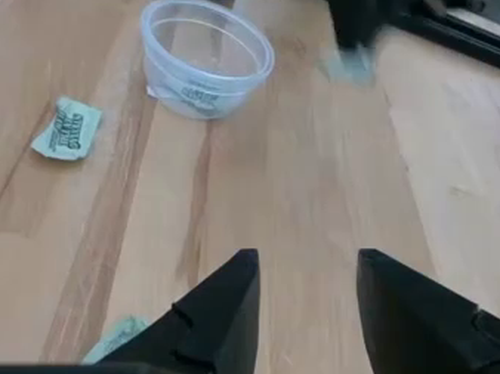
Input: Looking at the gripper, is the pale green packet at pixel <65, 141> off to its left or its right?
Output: Left.
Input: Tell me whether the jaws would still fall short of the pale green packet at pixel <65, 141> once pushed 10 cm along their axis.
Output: Yes.
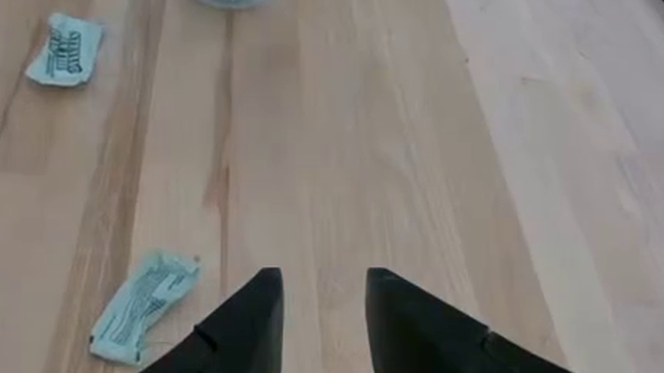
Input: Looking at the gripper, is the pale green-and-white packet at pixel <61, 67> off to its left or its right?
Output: Left.
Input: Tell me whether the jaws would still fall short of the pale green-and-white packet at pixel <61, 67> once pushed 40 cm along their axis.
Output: No.
